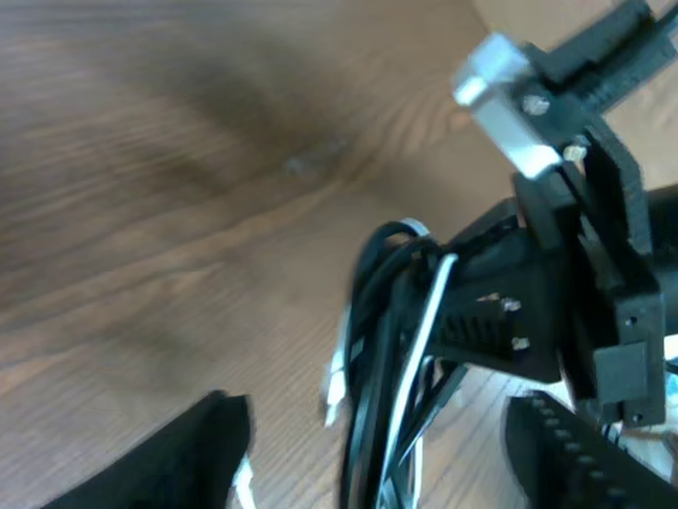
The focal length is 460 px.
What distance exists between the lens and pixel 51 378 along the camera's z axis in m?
0.26

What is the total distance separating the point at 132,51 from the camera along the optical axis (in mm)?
350

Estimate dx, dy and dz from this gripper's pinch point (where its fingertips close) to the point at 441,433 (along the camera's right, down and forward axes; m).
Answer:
(0.082, 0.123, 0.301)

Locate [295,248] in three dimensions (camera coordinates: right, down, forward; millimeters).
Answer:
(-34, -5, 374)

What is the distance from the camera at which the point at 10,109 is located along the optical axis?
0.29m

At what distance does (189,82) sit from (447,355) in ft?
0.99

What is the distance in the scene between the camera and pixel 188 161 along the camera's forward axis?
1.136 feet

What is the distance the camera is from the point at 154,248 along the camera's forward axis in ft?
1.02

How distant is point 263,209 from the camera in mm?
369

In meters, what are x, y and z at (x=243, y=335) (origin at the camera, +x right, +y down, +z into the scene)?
(-0.065, 0.056, 0.324)

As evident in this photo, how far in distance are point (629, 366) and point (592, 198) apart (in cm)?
6.0

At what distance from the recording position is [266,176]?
1.253ft

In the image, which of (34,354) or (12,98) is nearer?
(34,354)

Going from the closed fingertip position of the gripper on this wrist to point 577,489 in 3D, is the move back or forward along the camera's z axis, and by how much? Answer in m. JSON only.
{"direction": "back", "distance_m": 0.025}

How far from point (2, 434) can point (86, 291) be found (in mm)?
80

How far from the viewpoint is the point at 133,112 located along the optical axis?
0.34m

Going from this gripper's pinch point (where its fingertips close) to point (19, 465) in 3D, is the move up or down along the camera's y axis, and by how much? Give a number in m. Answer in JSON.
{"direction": "down", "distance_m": 0.069}

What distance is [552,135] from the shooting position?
0.13 metres

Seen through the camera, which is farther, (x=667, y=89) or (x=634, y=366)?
(x=667, y=89)

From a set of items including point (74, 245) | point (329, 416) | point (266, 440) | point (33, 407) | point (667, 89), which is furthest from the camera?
point (667, 89)

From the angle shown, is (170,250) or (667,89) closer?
(170,250)

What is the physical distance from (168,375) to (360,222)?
0.21m

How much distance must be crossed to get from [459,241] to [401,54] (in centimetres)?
44.4

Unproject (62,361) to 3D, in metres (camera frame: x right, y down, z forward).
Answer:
(-0.149, 0.058, 0.262)

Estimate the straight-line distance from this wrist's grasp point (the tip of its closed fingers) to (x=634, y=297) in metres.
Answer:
0.09

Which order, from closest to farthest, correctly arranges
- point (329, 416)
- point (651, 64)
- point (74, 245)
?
point (651, 64) → point (74, 245) → point (329, 416)

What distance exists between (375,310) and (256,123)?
27.0 centimetres
